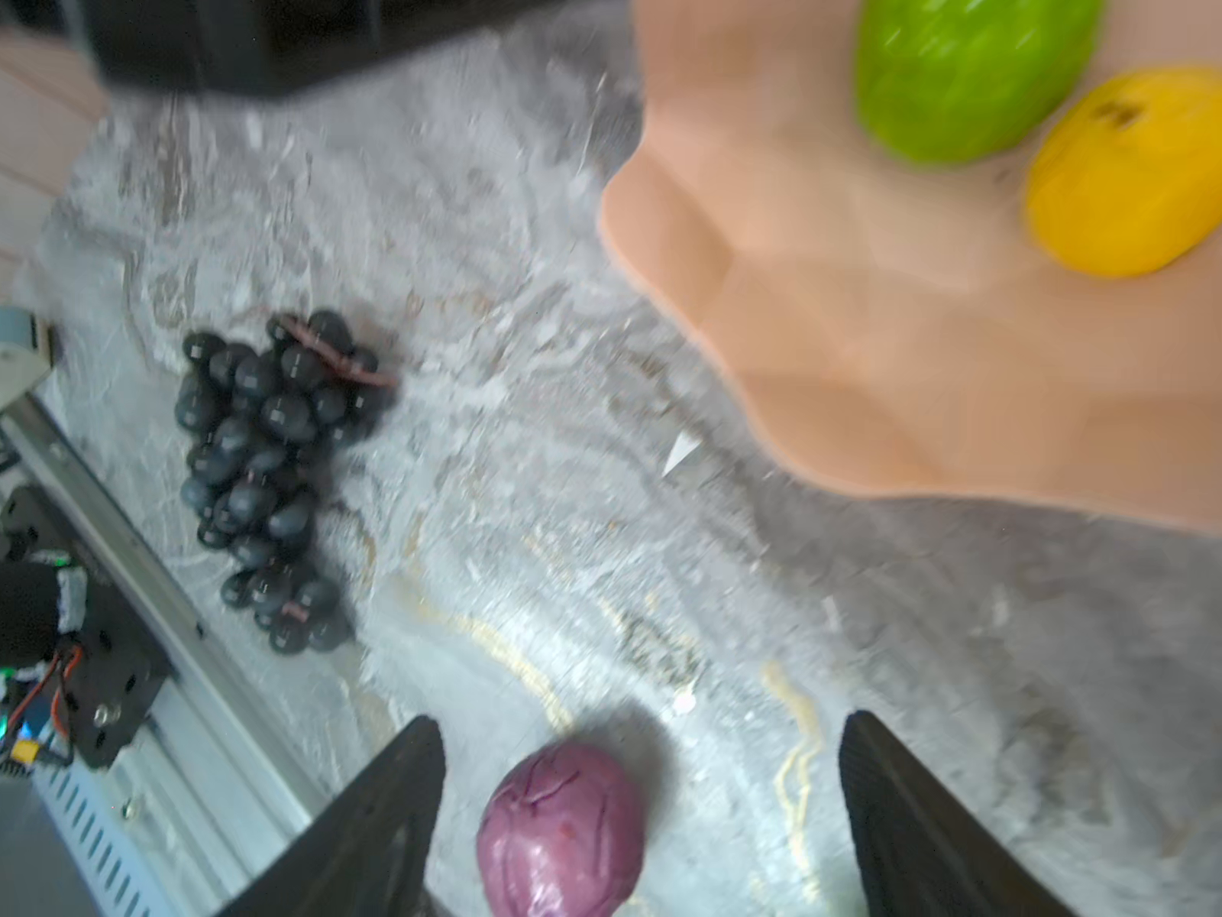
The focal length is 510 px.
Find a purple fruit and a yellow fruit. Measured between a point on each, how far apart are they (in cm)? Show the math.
Purple fruit: pixel (559, 845), depth ~ 16.2 cm
Yellow fruit: pixel (1144, 170), depth ~ 13.5 cm
Offset in the image plane ~ 24.4 cm
Depth offset = 16.2 - 13.5 = 2.7 cm
Straight-line distance = sqrt(offset in the image plane**2 + depth offset**2) = sqrt(24.4**2 + 2.7**2) = 24.5 cm
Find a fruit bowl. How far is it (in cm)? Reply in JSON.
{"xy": [1190, 396], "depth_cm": 13.8}
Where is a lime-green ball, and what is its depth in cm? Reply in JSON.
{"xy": [966, 68], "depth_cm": 15.0}
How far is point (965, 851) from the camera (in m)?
0.06
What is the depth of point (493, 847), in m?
0.17
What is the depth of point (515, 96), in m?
0.28
